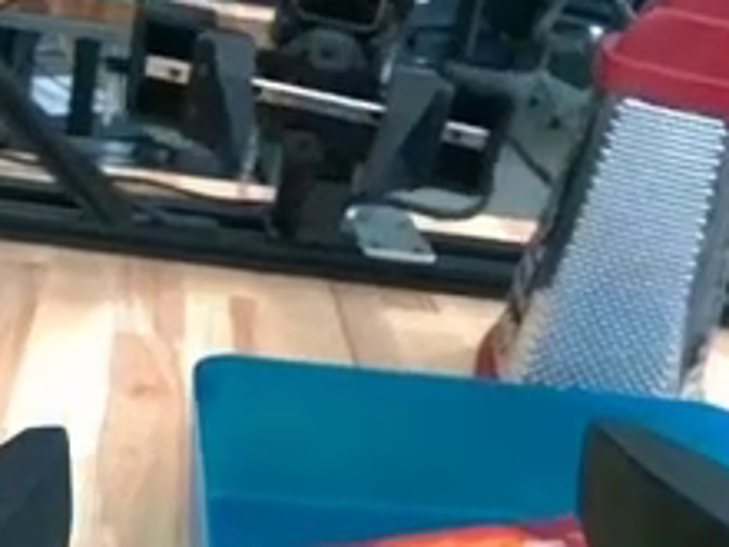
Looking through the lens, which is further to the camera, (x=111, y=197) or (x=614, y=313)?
(x=111, y=197)

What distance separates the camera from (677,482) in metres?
0.09

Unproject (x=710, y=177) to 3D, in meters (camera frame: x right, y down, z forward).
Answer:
(0.160, -0.045, 0.524)

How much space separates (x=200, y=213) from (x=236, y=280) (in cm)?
6.2

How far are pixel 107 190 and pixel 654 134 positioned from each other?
0.35 metres

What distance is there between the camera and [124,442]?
0.50 metres

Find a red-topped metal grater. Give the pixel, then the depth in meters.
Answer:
[651,210], 0.530 meters

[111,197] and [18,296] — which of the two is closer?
[18,296]

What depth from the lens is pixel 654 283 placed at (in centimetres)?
53.9

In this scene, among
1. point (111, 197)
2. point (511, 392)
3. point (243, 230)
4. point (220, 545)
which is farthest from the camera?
point (243, 230)

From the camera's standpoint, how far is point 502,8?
4.64 meters

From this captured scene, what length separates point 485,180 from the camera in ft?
1.82

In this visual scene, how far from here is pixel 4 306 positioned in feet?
1.98

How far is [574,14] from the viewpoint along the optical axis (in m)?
4.68

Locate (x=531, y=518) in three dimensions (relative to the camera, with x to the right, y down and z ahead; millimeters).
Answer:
(75, 111, 497)

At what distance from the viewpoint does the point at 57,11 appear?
5.202ft

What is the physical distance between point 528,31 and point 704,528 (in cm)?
478.0

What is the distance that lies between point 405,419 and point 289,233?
11.21 inches
